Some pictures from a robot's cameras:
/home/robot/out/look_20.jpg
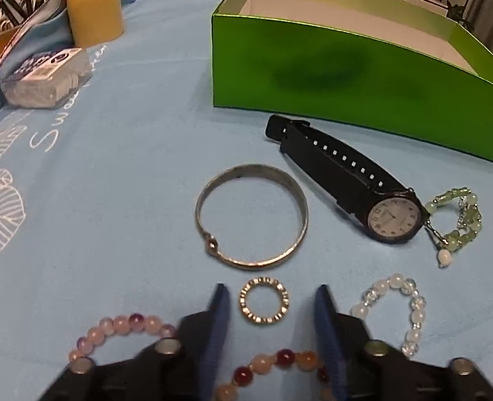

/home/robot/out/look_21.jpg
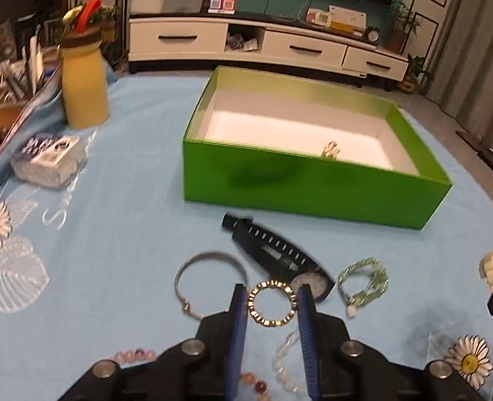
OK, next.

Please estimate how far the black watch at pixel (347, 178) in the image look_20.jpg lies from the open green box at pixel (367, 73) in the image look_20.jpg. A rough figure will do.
8 cm
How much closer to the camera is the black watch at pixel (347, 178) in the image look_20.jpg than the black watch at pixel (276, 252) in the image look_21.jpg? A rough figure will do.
8 cm
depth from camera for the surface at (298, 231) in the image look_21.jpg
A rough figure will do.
28 cm
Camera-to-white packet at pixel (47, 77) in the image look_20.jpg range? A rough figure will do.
19 cm
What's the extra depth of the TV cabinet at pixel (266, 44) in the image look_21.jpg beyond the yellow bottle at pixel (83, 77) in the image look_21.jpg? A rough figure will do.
137 cm
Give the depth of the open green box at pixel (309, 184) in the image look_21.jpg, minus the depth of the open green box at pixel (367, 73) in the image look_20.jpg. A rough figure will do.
10 cm
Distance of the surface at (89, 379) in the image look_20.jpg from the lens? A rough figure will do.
6 cm
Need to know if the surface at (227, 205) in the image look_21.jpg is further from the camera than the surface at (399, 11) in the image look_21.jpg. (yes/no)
No
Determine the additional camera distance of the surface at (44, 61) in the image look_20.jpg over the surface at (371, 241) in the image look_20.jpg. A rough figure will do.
6 cm
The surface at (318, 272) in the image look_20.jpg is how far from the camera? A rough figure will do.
14 cm
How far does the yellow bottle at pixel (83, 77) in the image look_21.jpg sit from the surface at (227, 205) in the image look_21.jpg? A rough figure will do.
27 cm
